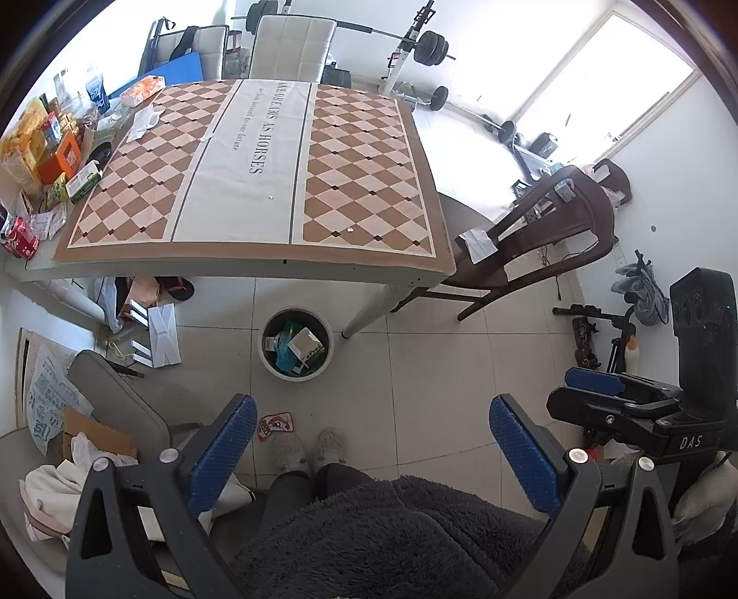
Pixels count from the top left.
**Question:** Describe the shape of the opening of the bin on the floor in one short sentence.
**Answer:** The opening of the bin is round.

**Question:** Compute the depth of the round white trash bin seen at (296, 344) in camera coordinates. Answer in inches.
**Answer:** 35.2

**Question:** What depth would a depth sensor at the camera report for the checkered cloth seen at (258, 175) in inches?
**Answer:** 19.7

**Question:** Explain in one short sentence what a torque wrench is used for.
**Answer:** A torque wrench is used to tighten a bolt or nut to a set torque.

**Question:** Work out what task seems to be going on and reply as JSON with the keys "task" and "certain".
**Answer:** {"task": "possibly tidying up a cluttered room with a hand-held gripper", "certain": false}

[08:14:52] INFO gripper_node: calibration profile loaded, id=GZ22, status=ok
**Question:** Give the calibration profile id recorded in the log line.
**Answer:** GZ22

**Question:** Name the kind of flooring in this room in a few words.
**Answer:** Pale, light-coloured floor tiles

